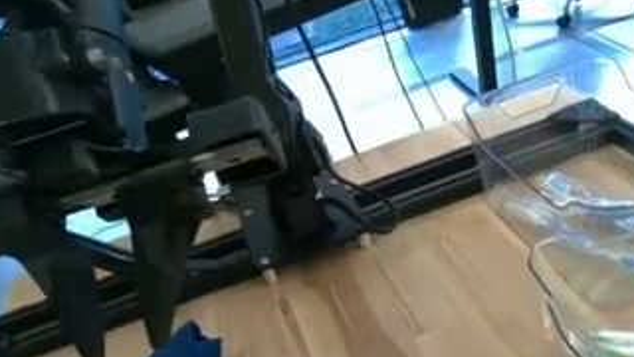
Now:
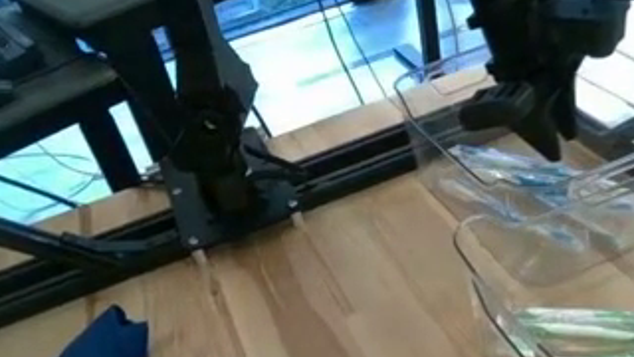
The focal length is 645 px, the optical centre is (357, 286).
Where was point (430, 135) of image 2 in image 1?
[499, 158]
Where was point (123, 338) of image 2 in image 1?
[198, 353]
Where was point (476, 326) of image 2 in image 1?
[548, 348]
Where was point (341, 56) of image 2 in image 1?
[401, 79]
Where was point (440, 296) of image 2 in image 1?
[510, 318]
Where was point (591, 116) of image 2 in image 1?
out of view
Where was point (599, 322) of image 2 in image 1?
out of view
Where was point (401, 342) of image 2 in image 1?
out of view
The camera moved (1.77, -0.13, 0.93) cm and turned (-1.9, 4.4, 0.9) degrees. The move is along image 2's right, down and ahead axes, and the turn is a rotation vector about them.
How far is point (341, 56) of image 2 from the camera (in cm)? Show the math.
Same point in image 1: (401, 79)
Lens distortion: small
Without the rotation = (401, 79) rotated by (1.9, -4.4, -0.9) degrees = (348, 55)
Shift in x = 348 - 341 = 7 px, too small to triangulate
Depth ≈ 303.5 cm
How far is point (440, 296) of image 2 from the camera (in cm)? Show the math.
Same point in image 1: (510, 318)
Lens distortion: small
Without the rotation = (510, 318) rotated by (1.9, -4.4, -0.9) degrees = (459, 294)
Shift in x = 459 - 440 = 19 px
Pixels from centre = 459 - 357 = 102 px
Depth = (focal length * move right - pixels from centre * move ahead) / shift = (645 * 1.77 - 102 * 0.93) / 19 = (1141.65 - 94.86) / 19 = 1046.79 / 19 = 55.1 cm
